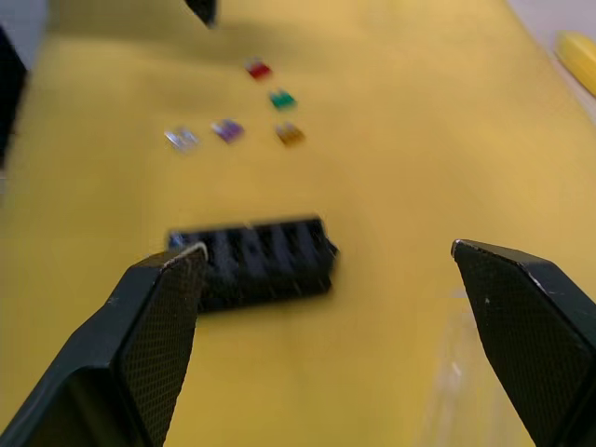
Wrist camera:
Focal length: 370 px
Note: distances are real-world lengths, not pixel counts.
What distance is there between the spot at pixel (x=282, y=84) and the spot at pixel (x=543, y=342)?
28.3 centimeters.
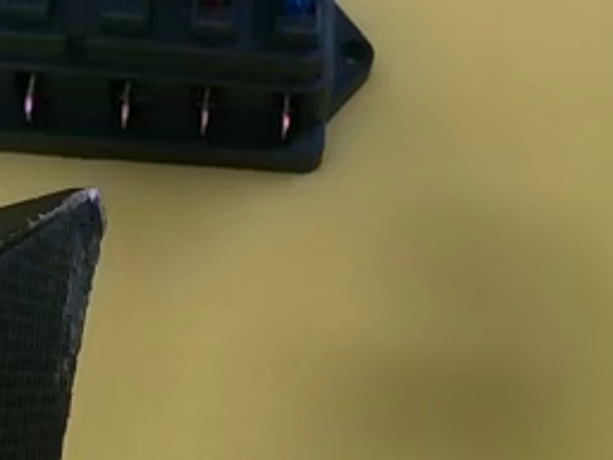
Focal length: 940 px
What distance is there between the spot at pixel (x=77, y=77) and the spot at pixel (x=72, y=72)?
0.3 centimeters.
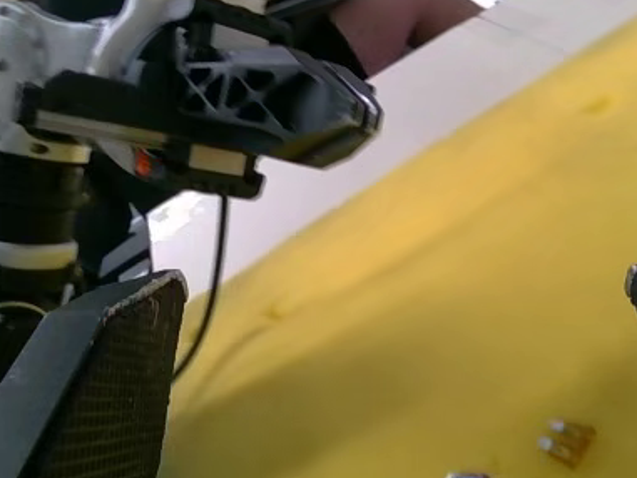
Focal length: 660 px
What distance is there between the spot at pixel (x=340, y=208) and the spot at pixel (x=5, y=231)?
26.2 centimeters.
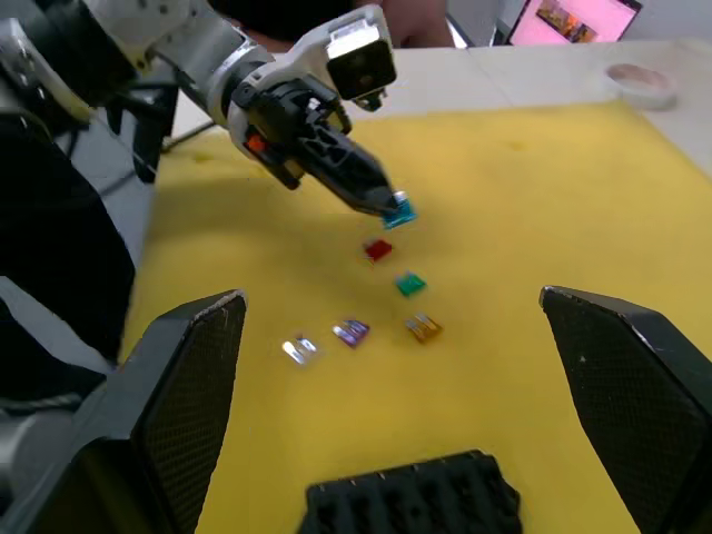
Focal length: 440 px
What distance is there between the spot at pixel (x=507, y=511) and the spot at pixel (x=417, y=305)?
13.9 centimeters.
